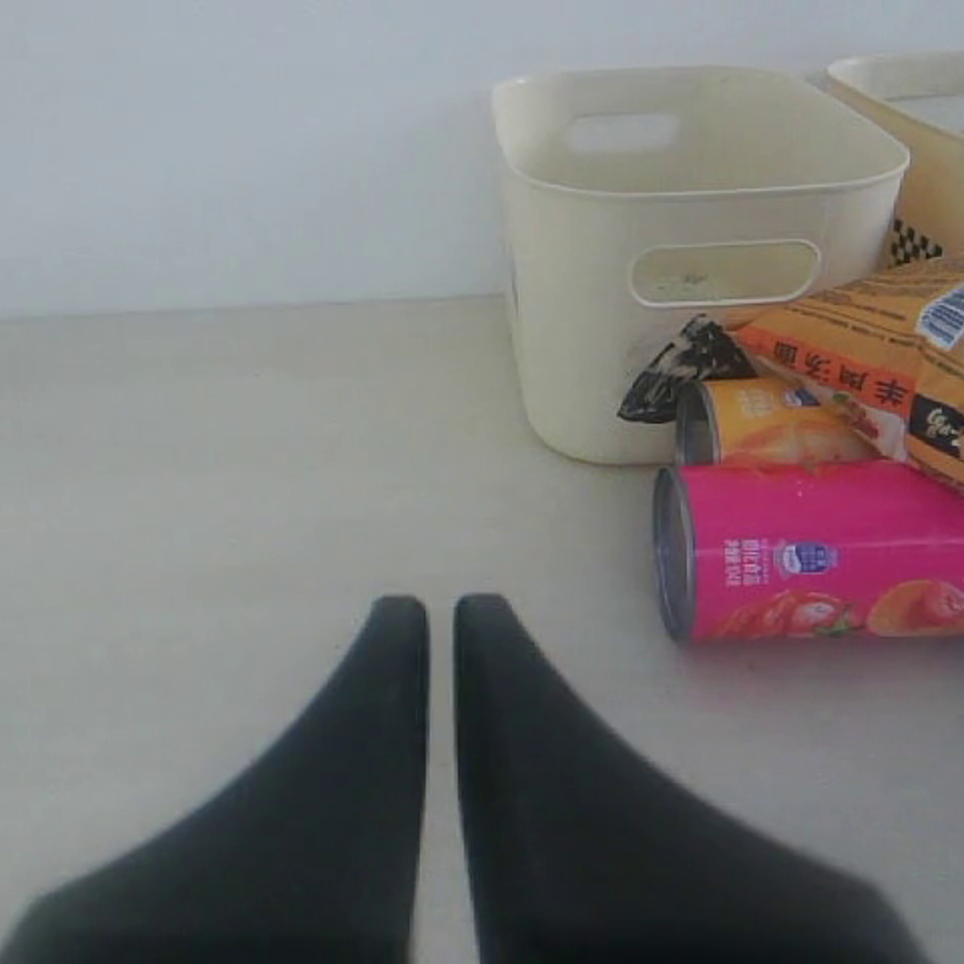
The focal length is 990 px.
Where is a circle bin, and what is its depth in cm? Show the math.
Position in the image: (677, 195)
Endpoints: (511, 277), (881, 245)
Apparent size = sqrt((881 - 511)^2 + (277 - 245)^2) = 371 px
Real size: about 16.2 cm
Distance = focal length * real size / apparent size = 990 * 16.2 / 371 = 43.2 cm
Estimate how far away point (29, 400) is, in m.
0.57
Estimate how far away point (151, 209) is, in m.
0.64
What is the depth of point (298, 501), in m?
0.48
